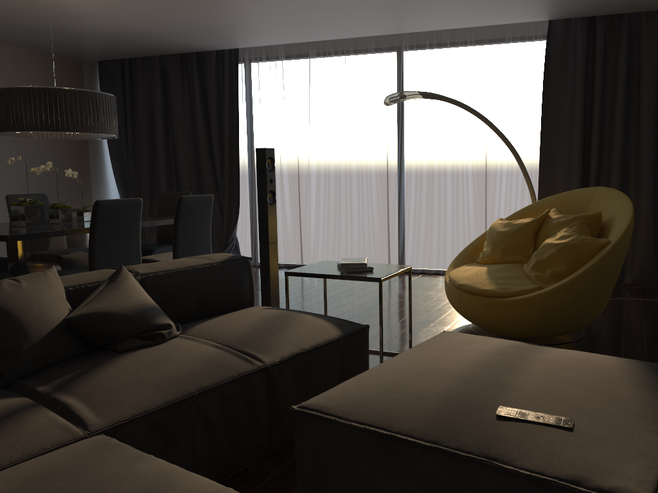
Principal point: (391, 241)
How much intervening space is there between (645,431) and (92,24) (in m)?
5.61

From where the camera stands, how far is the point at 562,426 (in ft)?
4.97

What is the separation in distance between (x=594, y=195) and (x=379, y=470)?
308cm

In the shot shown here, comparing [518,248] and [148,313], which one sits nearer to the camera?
[148,313]

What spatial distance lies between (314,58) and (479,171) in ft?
7.48

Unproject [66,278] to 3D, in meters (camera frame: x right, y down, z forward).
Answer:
(-1.37, 0.16, 2.39)

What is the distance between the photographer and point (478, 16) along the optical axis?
503 cm

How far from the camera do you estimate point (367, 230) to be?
6.48 metres

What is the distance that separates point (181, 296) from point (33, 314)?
77 centimetres

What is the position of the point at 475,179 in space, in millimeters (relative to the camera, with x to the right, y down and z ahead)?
(906, -658, 6042)

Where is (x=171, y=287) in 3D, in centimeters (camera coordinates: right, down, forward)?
(-104, 22, 268)

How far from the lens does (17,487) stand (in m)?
1.25

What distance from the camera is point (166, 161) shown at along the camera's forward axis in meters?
6.89

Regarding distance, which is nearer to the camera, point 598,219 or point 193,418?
point 193,418

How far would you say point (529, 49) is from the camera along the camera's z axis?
224 inches

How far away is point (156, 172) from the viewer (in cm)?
702

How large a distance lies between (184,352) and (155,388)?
285 mm

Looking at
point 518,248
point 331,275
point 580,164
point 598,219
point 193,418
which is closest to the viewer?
point 193,418

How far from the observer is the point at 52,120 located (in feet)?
12.7

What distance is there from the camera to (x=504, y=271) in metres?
3.83

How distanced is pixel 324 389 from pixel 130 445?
87cm

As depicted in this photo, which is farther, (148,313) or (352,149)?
(352,149)

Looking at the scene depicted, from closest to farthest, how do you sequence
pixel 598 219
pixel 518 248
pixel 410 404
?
pixel 410 404, pixel 598 219, pixel 518 248
